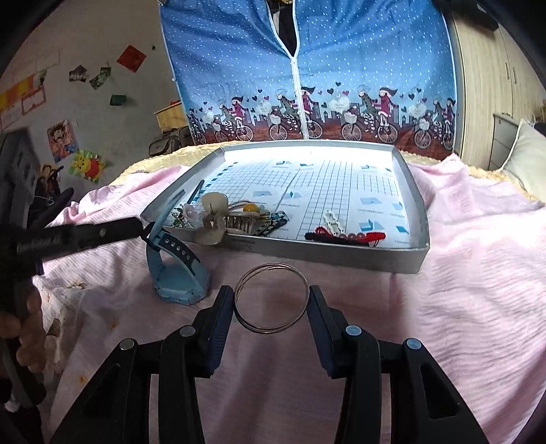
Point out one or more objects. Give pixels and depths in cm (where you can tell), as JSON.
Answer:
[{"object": "watch", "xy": [179, 276]}, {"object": "red-and-black bracelet", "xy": [344, 236]}, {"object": "silver tray", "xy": [324, 255], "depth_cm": 17.1}, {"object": "pink bedspread", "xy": [460, 290]}, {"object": "thin silver wire bangle", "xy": [273, 329]}, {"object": "blue fabric wardrobe", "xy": [307, 68], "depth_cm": 68.5}]

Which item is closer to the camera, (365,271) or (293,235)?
(365,271)

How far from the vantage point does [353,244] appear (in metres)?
0.158

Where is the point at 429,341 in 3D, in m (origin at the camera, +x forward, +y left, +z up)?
(0.098, -0.109, -0.070)

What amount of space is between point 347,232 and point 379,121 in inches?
32.45

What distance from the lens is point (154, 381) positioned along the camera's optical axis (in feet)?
0.398

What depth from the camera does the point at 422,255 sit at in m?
0.134

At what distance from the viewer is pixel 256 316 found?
14.9 cm

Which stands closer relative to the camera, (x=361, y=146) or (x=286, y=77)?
(x=361, y=146)

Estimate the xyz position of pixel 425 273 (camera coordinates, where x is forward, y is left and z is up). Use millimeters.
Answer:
(144, -136, -31)

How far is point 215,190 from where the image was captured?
32.2 centimetres

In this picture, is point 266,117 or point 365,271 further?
point 266,117

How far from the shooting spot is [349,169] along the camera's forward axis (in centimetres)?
29.9

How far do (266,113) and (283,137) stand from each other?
15.0 cm

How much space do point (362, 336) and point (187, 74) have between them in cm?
138.6

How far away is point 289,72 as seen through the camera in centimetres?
72.7

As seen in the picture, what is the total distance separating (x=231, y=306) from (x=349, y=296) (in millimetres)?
92

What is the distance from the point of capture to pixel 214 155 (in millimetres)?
399
